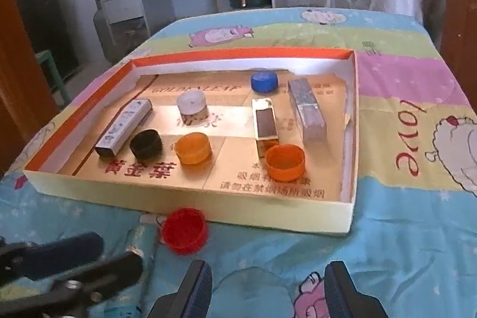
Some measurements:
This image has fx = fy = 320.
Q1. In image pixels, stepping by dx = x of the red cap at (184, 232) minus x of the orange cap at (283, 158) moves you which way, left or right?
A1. left

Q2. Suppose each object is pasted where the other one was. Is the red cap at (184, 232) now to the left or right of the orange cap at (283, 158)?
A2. right

